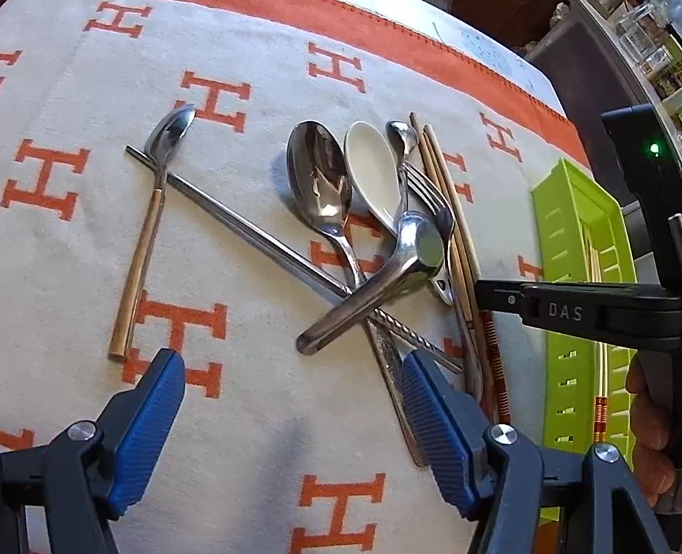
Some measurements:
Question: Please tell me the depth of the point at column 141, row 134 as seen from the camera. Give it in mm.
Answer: Estimated at 187 millimeters.

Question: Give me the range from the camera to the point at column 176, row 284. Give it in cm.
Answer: Maybe 17.3 centimeters.

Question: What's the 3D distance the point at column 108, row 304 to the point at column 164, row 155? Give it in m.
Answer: I'd say 0.083 meters.

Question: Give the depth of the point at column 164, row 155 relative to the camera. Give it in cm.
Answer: It's 18.1 centimeters away.

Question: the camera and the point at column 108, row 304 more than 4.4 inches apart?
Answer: yep

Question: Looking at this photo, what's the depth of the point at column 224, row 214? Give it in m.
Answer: 0.191 meters, roughly.

